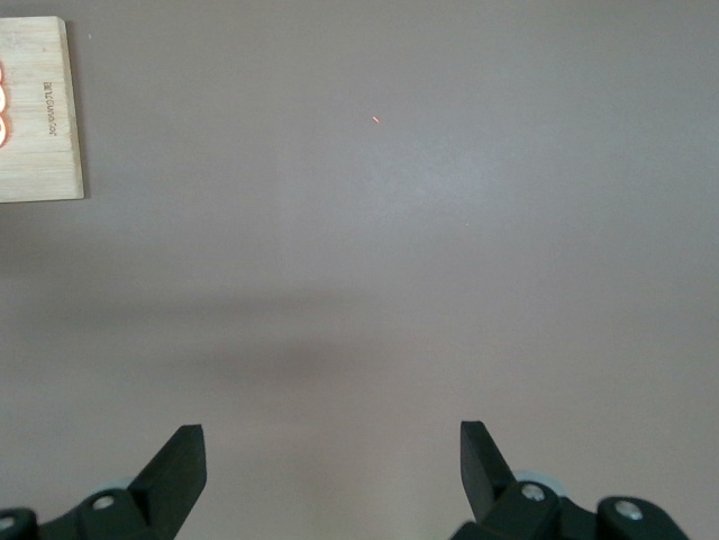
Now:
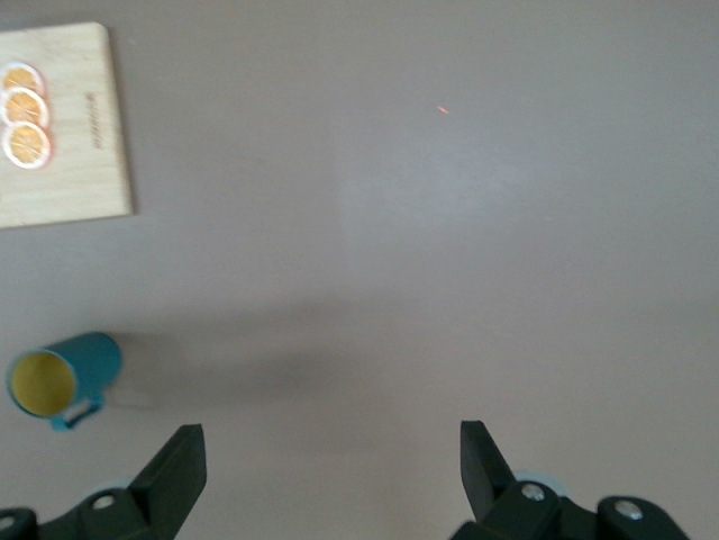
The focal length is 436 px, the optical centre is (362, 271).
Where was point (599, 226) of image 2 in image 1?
[511, 234]
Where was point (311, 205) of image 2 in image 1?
[251, 199]
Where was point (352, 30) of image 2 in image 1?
[295, 41]
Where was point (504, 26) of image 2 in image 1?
[435, 46]
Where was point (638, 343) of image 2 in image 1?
[542, 341]
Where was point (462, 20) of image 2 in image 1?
[396, 38]
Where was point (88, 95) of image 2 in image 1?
[44, 84]
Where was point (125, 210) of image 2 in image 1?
[77, 194]
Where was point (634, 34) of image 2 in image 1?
[550, 62]
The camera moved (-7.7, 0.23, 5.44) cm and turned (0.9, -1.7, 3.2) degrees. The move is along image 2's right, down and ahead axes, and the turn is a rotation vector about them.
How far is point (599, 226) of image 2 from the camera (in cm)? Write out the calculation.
In image 1: (511, 234)
Lens distortion: small
With the camera's turn undone = (511, 234) rotated by (-0.9, 1.7, -3.2) degrees = (523, 232)
Disparity in x = 523 - 599 = -76 px
Pixels from centre = 523 - 362 = 161 px
Depth = (focal length · move right - pixels from centre · move ahead) / disparity = (436 · (-7.7) - 161 · 5.44) / (-76) = (-3357.2 - 875.84) / (-76) = -4233.04 / (-76) = 55.7 cm
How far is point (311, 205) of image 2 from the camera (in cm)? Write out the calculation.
In image 1: (251, 199)
Lens distortion: small
With the camera's turn undone = (251, 199) rotated by (-0.9, 1.7, -3.2) degrees = (261, 212)
Disparity in x = 261 - 311 = -50 px
Pixels from centre = 261 - 362 = -101 px
Depth = (focal length · move right - pixels from centre · move ahead) / disparity = (436 · (-7.7) - (-101) · 5.44) / (-50) = (-3357.2 - (-549.44)) / (-50) = -2807.76 / (-50) = 56.2 cm
